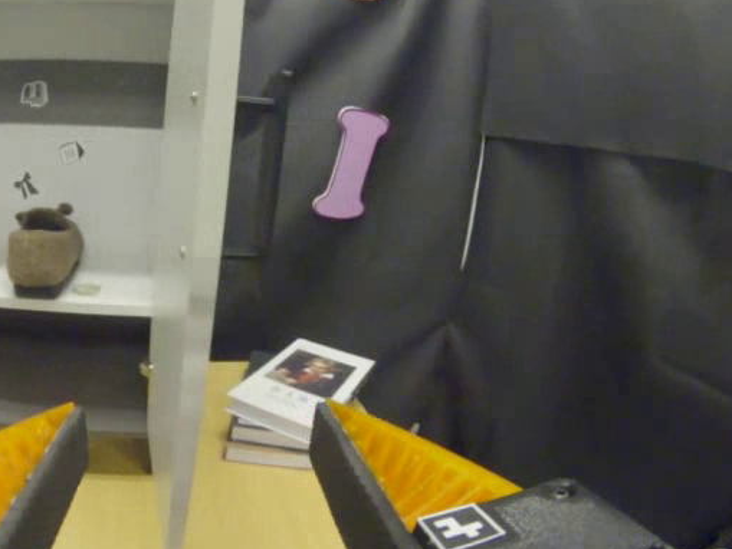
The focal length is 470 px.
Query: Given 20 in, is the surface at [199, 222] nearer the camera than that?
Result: yes
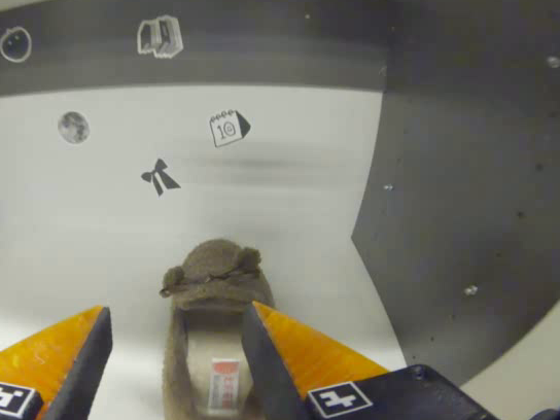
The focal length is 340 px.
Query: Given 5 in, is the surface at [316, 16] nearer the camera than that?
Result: no
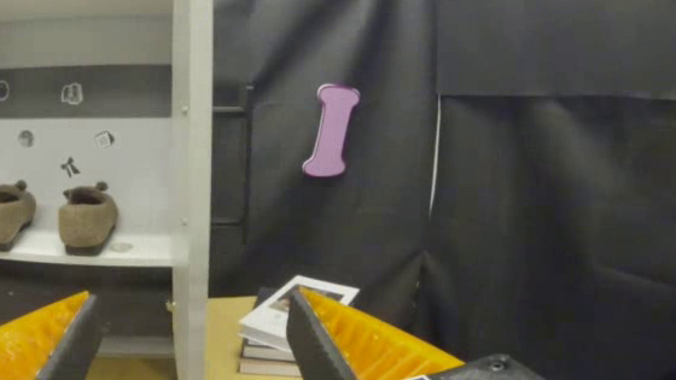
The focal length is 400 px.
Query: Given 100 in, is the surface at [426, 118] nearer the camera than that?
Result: yes
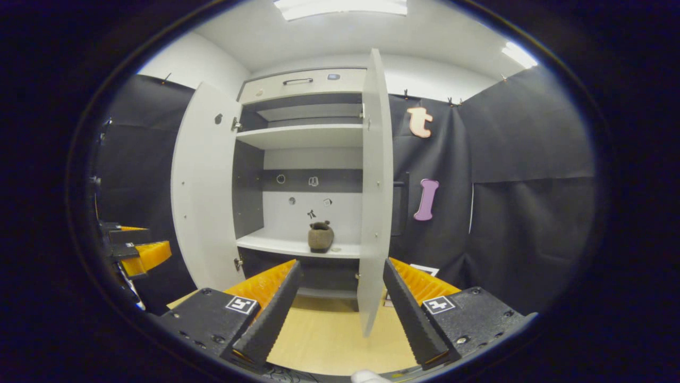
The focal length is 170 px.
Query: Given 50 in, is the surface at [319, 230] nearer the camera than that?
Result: yes
